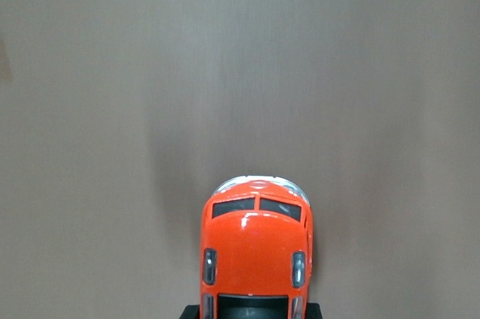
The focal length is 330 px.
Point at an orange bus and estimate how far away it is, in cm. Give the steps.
Pixel: (256, 223)
Edges: (201, 285), (308, 287)
Apparent size = sqrt((308 - 201)^2 + (287 - 285)^2) = 107 px
Real size: about 4.3 cm
Depth = focal length * real size / apparent size = 330 * 4.3 / 107 = 13.3 cm
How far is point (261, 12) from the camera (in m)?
0.16
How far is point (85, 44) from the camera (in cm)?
16.6
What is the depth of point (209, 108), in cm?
16.9
